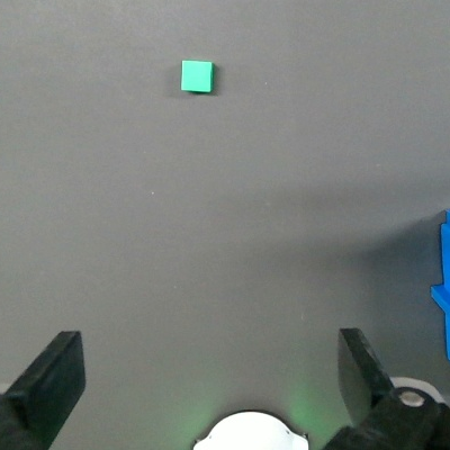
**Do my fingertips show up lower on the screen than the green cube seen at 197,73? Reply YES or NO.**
YES.

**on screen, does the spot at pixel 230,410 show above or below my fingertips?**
Below.

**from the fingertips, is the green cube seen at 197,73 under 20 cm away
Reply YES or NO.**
NO.

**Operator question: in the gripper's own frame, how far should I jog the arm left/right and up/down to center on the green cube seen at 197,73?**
Left by 4.3 cm, up by 17.8 cm.

